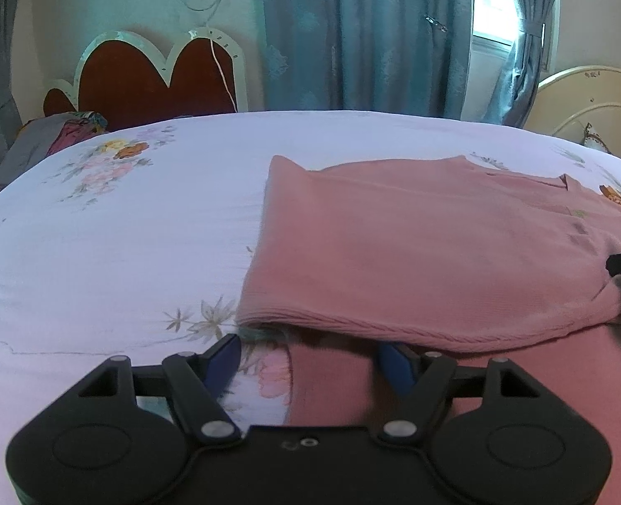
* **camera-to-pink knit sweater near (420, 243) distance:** 0.199 metres
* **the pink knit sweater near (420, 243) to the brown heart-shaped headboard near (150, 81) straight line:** 1.565 metres
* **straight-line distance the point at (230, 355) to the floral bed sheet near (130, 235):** 0.176 metres
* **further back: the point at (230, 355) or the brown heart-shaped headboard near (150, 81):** the brown heart-shaped headboard near (150, 81)
